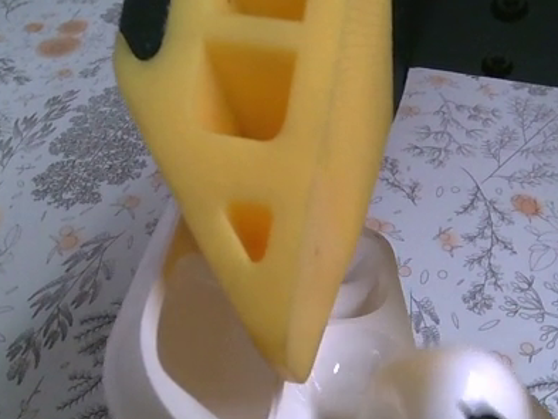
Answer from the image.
What is the depth value of the point at (345, 382)?
[1] 7.6cm [2] 11.1cm [3] 5.2cm [4] 16.3cm
[1] 7.6cm
depth from camera for the point at (345, 139)
[1] 1.2cm [2] 2.2cm [3] 6.4cm [4] 3.7cm
[3] 6.4cm
For this image, is the point at (321, 300) less than 4.3cm away from the camera?
[1] No [2] Yes
[1] No
Straight-line distance, the point at (145, 46) to the point at (321, 300)?
[1] 1.7cm [2] 3.5cm
[2] 3.5cm
Judging from the image, how far is the point at (345, 139) from the point at (33, 354)?
[1] 28.3cm [2] 56.6cm [3] 225.1cm [4] 112.8cm
[1] 28.3cm
How far is the point at (145, 46) from where the picture was taken?
[1] 6.3cm [2] 3.9cm
[1] 6.3cm
Looking at this photo, would you say the point at (145, 112) is nearer to the camera than the point at (33, 354)?
[1] Yes [2] No
[1] Yes
Determine whether the point at (501, 310) is positioned at a distance of less than 12cm from the camera.
[1] No [2] Yes
[1] No
